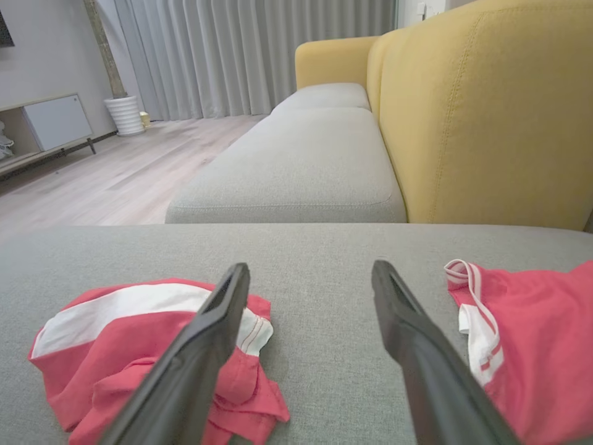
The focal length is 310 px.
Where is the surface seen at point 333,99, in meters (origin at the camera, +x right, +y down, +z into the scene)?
(0.226, -0.736, 1.889)

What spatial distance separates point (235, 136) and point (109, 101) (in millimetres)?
1470

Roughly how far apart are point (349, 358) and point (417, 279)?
0.134 metres

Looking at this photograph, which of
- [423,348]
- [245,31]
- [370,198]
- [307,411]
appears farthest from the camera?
[245,31]

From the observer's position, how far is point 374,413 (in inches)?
8.36

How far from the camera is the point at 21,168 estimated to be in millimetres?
2566

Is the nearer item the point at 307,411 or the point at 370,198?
the point at 307,411

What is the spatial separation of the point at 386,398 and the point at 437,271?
6.95 inches

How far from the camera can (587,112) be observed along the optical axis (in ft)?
1.437

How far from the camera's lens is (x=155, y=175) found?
2047 mm

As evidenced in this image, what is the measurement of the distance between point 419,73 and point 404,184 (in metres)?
0.231

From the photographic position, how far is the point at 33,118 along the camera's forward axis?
2221 mm

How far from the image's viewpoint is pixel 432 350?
70mm

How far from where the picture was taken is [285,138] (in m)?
1.022

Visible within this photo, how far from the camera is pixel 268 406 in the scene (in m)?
0.205

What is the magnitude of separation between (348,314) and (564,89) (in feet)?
1.518

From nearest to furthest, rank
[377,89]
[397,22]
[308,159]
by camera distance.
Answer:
[308,159] → [377,89] → [397,22]

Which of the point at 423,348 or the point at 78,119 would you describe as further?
the point at 78,119

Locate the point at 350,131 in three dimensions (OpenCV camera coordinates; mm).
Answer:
(186, -310, 1068)

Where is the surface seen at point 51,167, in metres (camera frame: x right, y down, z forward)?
(-2.002, -0.451, 2.538)

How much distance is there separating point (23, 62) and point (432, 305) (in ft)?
11.424

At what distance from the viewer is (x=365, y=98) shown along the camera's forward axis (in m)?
1.970

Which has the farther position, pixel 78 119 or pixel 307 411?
pixel 78 119
